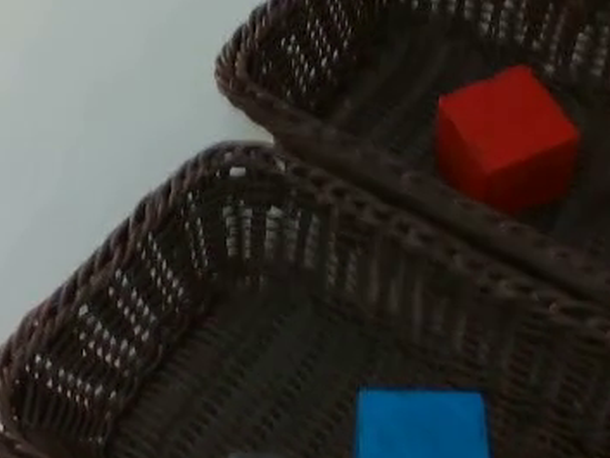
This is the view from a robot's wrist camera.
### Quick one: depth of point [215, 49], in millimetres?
~630 millimetres

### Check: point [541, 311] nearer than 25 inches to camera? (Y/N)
Y

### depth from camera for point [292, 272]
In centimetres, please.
~50.6 centimetres

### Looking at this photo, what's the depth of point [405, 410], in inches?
~16.2 inches

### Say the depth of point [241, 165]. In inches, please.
~19.3 inches

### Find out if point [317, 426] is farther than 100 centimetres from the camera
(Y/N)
N

